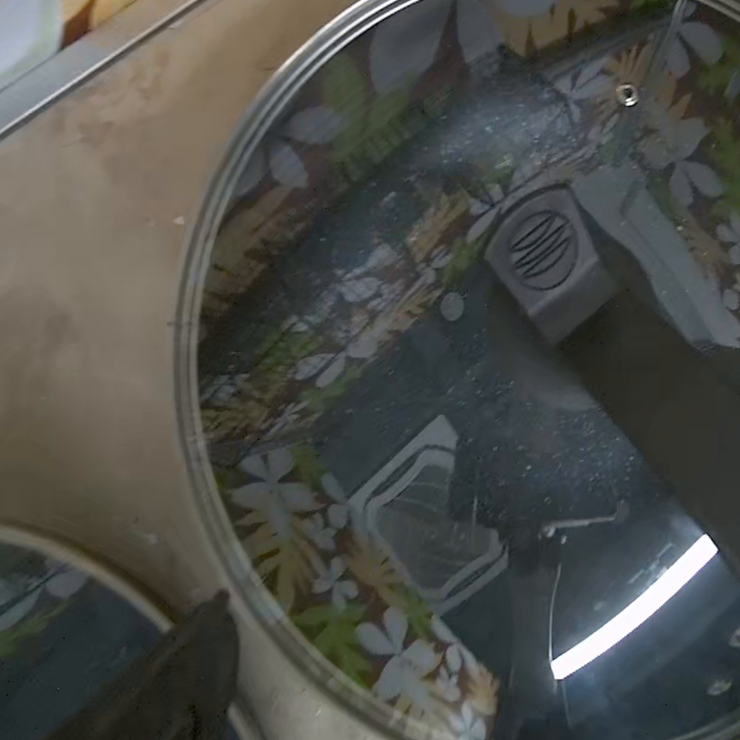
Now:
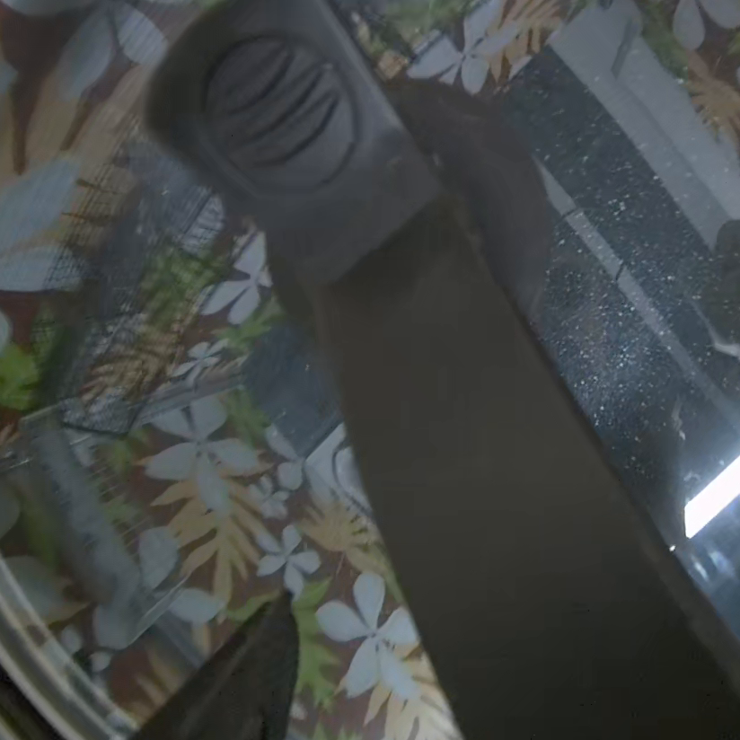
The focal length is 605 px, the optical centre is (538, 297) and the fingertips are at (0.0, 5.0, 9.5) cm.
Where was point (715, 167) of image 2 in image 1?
[703, 297]
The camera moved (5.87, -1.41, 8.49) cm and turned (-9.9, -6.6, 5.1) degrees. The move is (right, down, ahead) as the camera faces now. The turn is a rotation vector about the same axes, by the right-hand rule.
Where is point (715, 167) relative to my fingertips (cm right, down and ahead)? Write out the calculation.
Same point in image 1: (703, 297)
Lens distortion: small
Without the rotation = (703, 297) rotated by (9.9, 6.6, -5.1) degrees = (779, 170)
Disparity in x = 779 - 715 = 64 px
Pixels from centre = 779 - 538 = 241 px
Depth = (focal length * move right - pixels from centre * move ahead) / disparity = (605 * 5.87 - 241 * 8.49) / 64 = (3551.35 - 2046.09) / 64 = 1505.26 / 64 = 23.5 cm
Right of the camera: about 6.9 cm
Down from the camera: about -4.7 cm
Offset = (right, down, depth) - fingertips = (6.9, -4.7, 23.5) - (0.0, 5.0, 9.5) = (6.9, -9.7, 14.0) cm
Between the fingers? no
